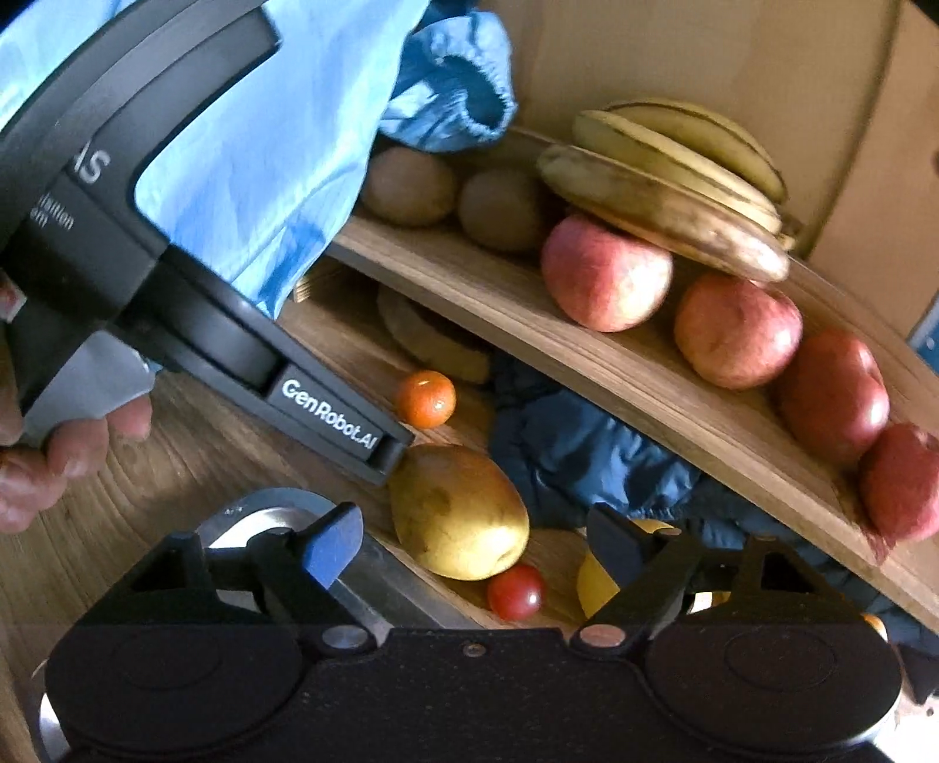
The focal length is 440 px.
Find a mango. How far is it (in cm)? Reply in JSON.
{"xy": [458, 510], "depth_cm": 16.1}
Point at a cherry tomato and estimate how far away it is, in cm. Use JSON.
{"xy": [516, 593], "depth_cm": 16.8}
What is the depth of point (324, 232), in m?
0.24
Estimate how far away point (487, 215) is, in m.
0.23
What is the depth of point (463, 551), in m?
0.16
